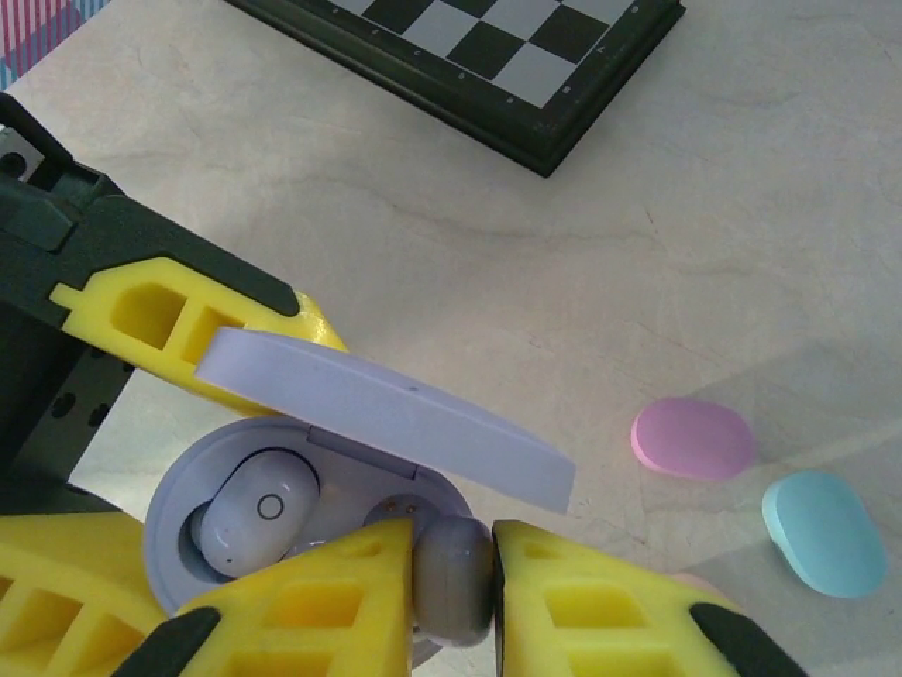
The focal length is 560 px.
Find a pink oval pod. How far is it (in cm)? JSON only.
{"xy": [691, 437], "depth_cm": 28.8}
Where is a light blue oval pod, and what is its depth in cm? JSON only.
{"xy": [825, 533], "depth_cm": 26.5}
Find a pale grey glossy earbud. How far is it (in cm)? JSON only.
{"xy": [453, 562], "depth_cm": 8.5}
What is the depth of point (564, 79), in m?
0.356
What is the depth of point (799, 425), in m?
0.306
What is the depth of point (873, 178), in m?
0.349
